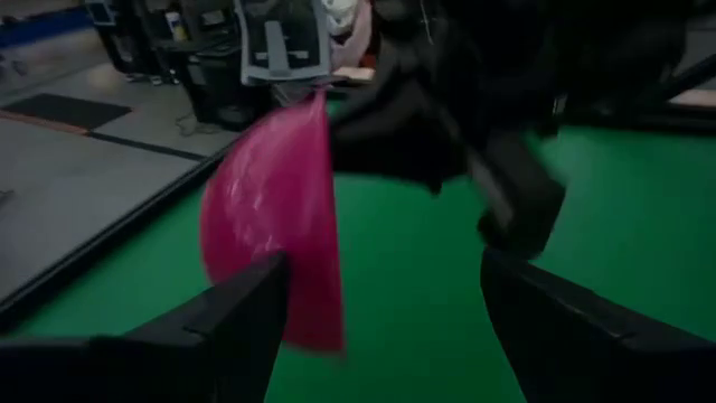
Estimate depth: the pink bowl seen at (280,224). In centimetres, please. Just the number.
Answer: 10.9
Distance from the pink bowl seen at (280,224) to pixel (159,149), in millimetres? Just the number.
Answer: 2702
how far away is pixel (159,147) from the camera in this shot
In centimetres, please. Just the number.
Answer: 244.1
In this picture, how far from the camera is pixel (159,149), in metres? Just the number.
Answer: 2.428
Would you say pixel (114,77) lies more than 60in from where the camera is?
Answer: yes
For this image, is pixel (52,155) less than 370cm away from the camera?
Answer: yes
